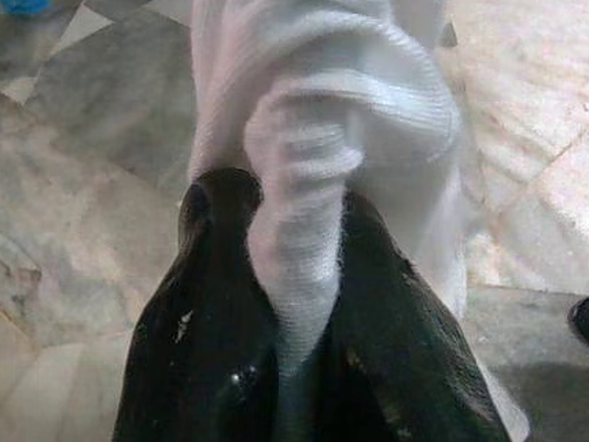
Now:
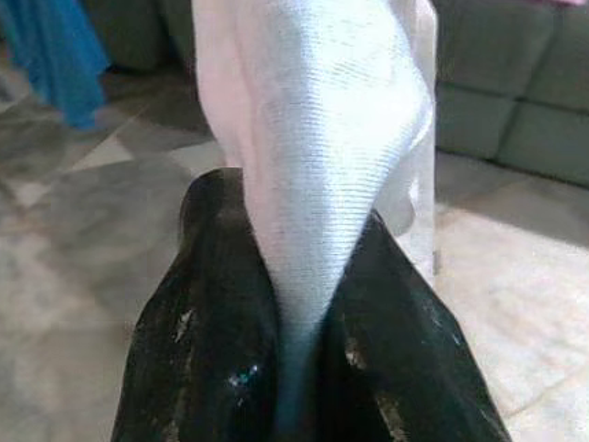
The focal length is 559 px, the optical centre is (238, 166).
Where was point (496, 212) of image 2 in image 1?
out of view
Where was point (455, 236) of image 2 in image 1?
[465, 2]
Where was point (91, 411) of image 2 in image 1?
[153, 268]
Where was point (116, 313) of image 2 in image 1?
[144, 176]
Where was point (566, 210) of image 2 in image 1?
out of view
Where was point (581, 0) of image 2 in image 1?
out of view
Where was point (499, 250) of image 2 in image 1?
[514, 2]
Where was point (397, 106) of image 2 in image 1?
moved
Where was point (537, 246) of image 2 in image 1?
out of view
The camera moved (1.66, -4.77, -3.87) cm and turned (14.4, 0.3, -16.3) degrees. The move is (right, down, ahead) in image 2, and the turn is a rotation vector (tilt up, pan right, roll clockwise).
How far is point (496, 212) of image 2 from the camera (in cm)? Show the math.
Match in image 1: out of view, so can't triangulate
Estimated depth ≈ 103.6 cm
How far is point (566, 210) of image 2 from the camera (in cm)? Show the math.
Match in image 1: out of view, so can't triangulate
Estimated depth ≈ 102.7 cm
